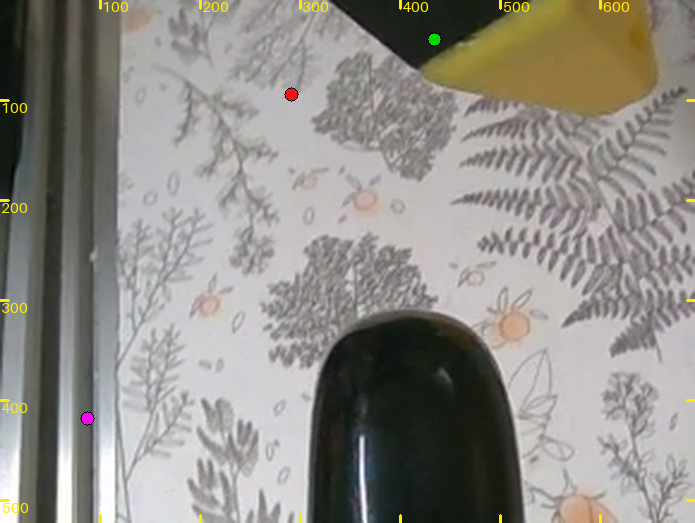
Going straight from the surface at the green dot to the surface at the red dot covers 0.251 m.
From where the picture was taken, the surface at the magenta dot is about 0.343 m away.
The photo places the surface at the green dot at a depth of 0.161 m.
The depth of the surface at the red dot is 0.407 m.
